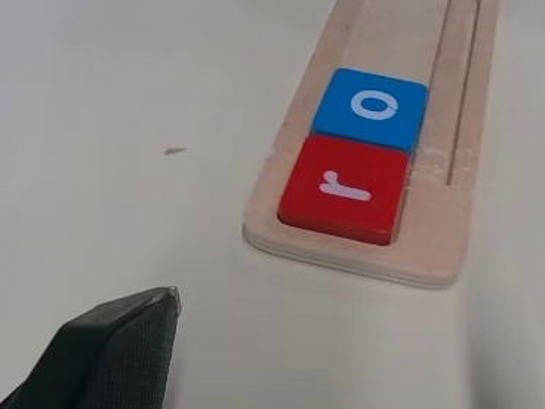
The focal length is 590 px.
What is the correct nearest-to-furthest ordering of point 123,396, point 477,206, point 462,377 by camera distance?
point 123,396
point 462,377
point 477,206

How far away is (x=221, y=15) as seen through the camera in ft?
0.76

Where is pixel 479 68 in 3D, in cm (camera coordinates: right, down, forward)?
(7.4, -4.8, 20.6)

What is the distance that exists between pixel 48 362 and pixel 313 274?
0.290 ft

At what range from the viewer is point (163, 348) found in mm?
97

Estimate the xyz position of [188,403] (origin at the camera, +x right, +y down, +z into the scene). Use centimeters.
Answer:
(-1.9, 4.5, 12.9)

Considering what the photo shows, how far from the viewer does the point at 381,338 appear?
0.14 m

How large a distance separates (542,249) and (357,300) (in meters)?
0.06

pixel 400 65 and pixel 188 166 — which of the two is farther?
pixel 400 65

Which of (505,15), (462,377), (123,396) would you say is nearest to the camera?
(123,396)

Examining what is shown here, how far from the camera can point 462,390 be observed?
0.426ft

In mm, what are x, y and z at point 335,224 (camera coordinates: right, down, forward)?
(17, 5, 152)

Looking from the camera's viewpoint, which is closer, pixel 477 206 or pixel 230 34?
pixel 477 206

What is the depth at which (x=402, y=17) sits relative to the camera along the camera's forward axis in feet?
0.75

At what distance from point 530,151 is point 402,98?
45mm

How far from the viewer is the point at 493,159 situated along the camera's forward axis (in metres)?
0.18

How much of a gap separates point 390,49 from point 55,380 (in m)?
0.18

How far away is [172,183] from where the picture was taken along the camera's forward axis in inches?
6.88

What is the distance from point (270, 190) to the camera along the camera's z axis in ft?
0.54

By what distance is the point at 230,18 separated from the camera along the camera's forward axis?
231 millimetres

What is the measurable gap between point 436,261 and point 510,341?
0.03 m

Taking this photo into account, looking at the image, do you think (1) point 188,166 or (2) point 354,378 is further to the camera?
(1) point 188,166
